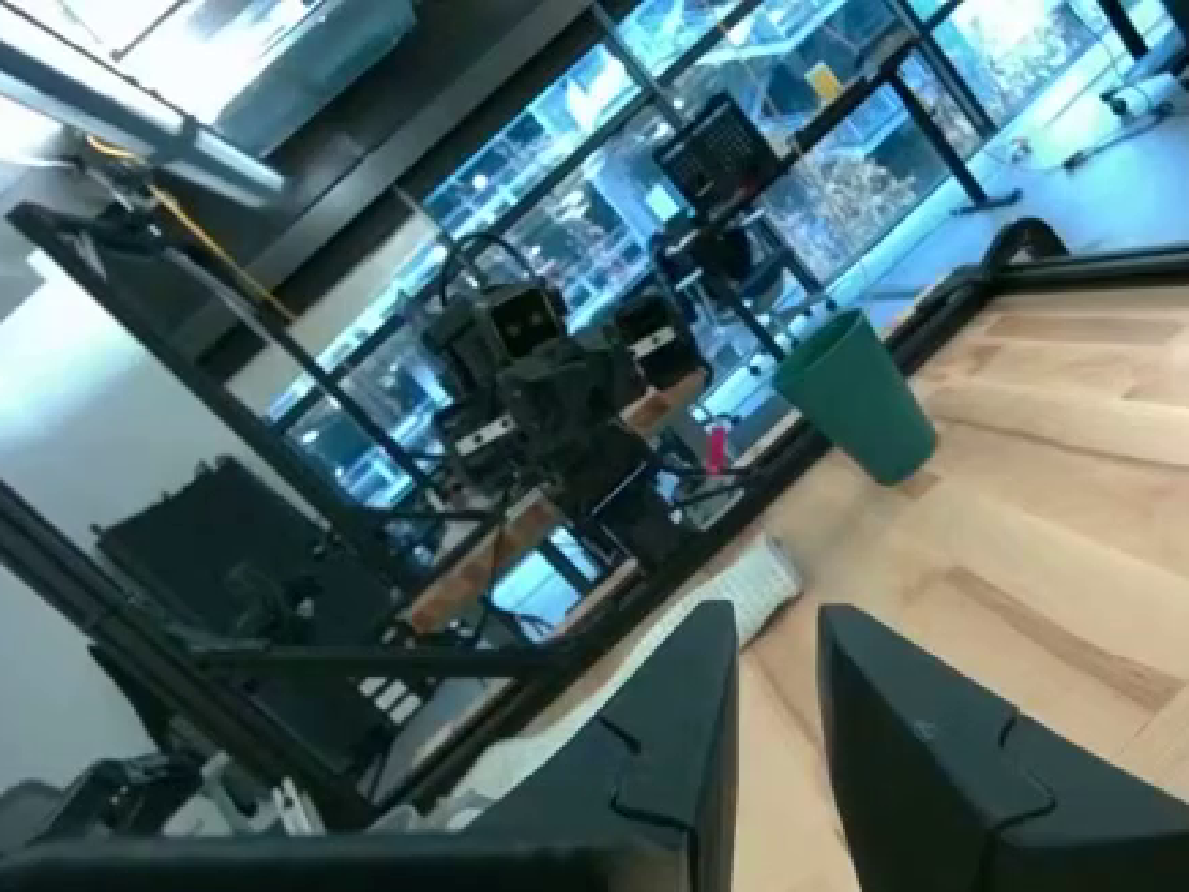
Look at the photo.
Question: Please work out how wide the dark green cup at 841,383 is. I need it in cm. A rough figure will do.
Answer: 6cm

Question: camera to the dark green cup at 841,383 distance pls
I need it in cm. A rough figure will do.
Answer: 59cm

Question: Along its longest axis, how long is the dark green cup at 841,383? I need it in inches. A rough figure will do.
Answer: 5in

